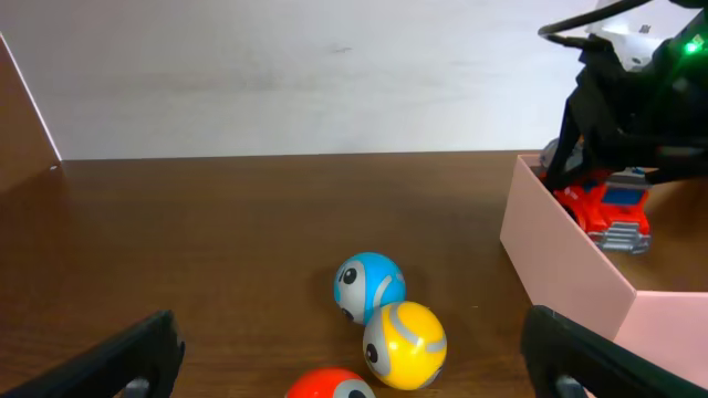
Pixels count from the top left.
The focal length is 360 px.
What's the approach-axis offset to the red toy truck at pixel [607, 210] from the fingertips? about 183 mm
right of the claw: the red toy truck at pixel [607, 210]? yes
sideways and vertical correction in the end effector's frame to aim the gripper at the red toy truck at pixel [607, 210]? right by 203 mm, down by 61 mm
